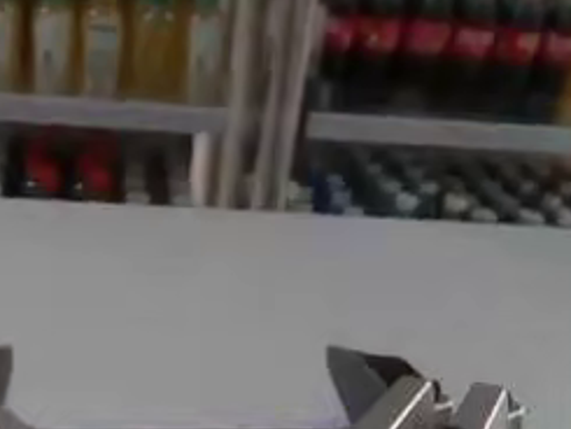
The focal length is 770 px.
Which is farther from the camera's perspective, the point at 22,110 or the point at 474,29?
the point at 474,29

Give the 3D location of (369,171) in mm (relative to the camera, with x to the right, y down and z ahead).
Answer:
(134, -74, 1335)

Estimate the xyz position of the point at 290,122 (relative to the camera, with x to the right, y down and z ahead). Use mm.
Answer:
(3, -121, 1020)

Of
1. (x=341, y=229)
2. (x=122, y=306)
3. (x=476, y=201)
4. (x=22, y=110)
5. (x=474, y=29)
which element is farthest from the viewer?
(x=476, y=201)

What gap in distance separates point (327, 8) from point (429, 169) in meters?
0.465

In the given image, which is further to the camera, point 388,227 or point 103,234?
point 388,227

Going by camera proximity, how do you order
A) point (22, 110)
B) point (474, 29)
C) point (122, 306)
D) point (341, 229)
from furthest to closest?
point (474, 29) > point (22, 110) > point (341, 229) > point (122, 306)

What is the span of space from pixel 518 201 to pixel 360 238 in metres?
0.888

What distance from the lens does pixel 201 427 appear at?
375 millimetres

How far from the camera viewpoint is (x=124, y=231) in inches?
20.99

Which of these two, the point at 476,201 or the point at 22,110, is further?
the point at 476,201

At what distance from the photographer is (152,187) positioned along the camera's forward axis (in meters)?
1.193

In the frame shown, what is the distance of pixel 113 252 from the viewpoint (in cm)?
50.3

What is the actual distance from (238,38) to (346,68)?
178mm

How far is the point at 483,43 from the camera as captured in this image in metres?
1.187

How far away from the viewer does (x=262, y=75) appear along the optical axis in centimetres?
101.9

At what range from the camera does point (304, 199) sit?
1259 mm

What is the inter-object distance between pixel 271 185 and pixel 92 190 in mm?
267

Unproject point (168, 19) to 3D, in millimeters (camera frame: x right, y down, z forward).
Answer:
(-163, -272, 1048)

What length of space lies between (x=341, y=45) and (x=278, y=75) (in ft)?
0.560

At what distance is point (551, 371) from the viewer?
48.0 cm

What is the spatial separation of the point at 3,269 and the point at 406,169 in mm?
995

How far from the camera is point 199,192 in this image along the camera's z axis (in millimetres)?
1240
